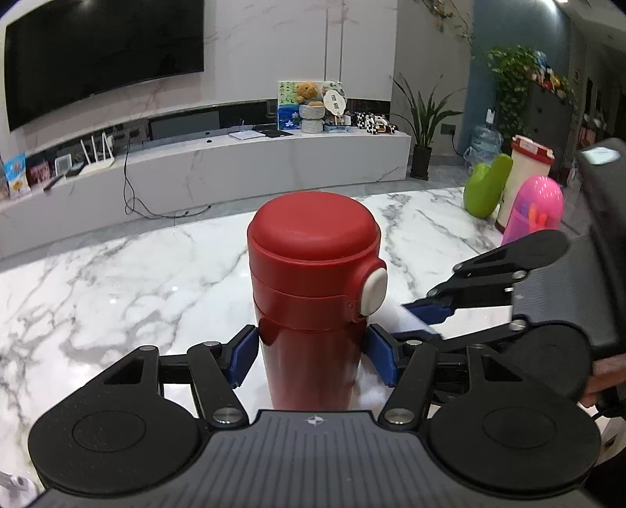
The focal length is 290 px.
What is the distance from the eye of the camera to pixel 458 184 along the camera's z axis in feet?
5.971

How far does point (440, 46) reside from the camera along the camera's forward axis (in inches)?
59.97

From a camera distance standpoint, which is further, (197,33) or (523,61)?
(523,61)

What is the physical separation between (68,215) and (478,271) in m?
1.664

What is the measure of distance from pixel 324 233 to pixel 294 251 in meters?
0.013

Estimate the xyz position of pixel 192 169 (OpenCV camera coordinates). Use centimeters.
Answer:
(-58.7, -44.6, 127.8)

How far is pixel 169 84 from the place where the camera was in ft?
3.868

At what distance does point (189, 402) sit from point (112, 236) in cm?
131.3

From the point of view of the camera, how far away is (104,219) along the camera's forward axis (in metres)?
1.197

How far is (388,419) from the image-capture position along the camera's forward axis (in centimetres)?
6.1

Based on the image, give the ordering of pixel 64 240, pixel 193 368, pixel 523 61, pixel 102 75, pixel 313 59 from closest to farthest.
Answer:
pixel 193 368
pixel 102 75
pixel 64 240
pixel 313 59
pixel 523 61

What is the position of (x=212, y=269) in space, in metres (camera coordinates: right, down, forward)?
(-0.134, 0.010, 0.371)

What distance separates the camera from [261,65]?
130.4 centimetres

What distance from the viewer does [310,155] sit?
4.818 ft

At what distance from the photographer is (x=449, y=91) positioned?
175.7 cm

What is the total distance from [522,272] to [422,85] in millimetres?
2061

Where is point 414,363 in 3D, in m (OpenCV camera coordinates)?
(0.031, 0.032, 0.083)

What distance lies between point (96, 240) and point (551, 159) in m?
1.665

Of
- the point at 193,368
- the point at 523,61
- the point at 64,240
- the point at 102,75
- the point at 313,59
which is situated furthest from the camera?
the point at 523,61

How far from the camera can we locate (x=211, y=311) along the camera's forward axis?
311 millimetres

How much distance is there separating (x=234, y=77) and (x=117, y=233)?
3.308 feet

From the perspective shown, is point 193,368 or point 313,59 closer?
point 193,368
